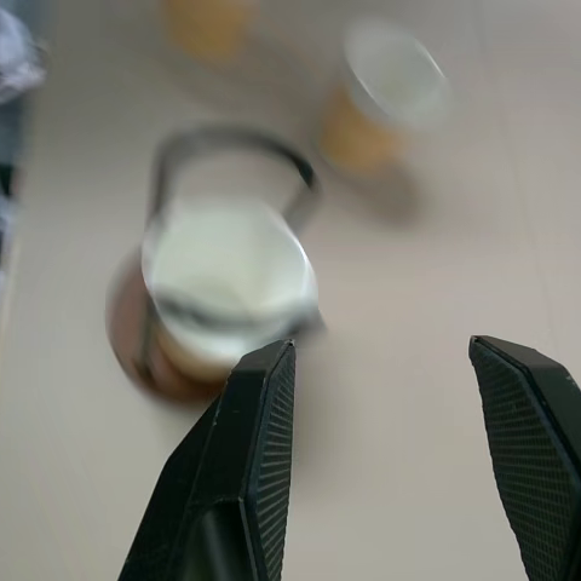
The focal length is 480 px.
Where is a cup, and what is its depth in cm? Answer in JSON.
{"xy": [370, 91], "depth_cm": 29.8}
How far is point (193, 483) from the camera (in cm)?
6.3
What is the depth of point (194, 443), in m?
0.07
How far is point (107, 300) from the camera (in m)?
0.27
